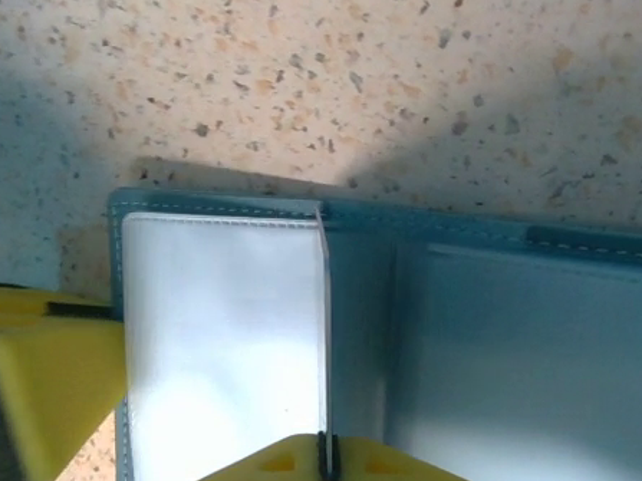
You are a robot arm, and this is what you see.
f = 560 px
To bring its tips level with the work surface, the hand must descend 0.038 meters.
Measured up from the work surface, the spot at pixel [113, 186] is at 0.000 meters.
